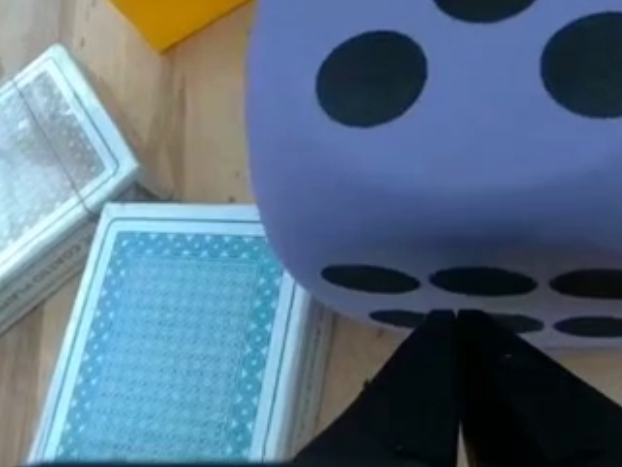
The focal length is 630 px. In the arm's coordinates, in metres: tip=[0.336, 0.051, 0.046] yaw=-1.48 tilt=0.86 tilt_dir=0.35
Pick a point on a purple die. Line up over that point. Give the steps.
Purple die: pixel (512, 64)
Going straight down, the gripper lands at: (452, 333)
Gap right in the image ≈ 0.016 m
Gap up in the image ≈ 0.024 m
Image right, in the arm's axes = (cos(yaw), sin(yaw)) = (cos(-1.48), sin(-1.48)) = (0.091, -0.996)
Image up, in the arm's axes = (-sin(yaw), cos(yaw)) = (0.996, 0.091)
Move = gap right × image right + gap up × image up = 0.016 × (0.091, -0.996) + 0.024 × (0.996, 0.091) = (0.025, -0.014) m
New position = tip + move = (0.336, 0.051) + (0.025, -0.014) = (0.361, 0.037) m
Length of the move = √(0.025² + (-0.014)²) = 0.029 m
Lined up to begin with (within 0.02 m)? 0.029 ≥ 0.02, so no
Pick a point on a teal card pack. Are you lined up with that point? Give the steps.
Teal card pack: pixel (185, 386)
Going straight down, the gripper lands at: (452, 333)
Gap right in the image ≈ -0.069 m
Gap up in the image ≈ -0.001 m
Image right, in the arm's axes = (cos(yaw), sin(yaw)) = (cos(-1.48), sin(-1.48)) = (0.091, -0.996)
Image up, in the arm's axes = (-sin(yaw), cos(yaw)) = (0.996, 0.091)
Move = gap right × image right + gap up × image up = -0.069 × (0.091, -0.996) + (-0.001) × (0.996, 0.091) = (-0.007, 0.069) m
New position = tip + move = (0.336, 0.051) + (-0.007, 0.069) = (0.329, 0.120) m
Length of the move = √((-0.007)² + 0.069²) = 0.069 m
Lined up (within 0.02 m)? 0.069 ≥ 0.02, so no
